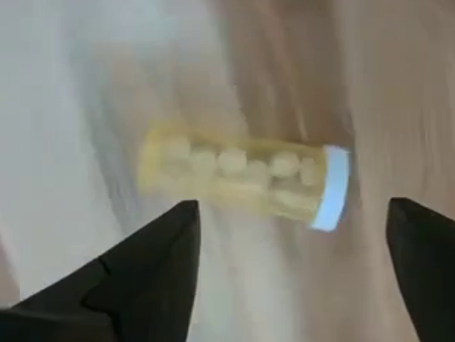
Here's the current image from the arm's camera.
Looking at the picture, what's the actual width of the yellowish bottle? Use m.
0.025

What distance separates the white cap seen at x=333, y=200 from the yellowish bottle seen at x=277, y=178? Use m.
0.021

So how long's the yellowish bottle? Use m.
0.071

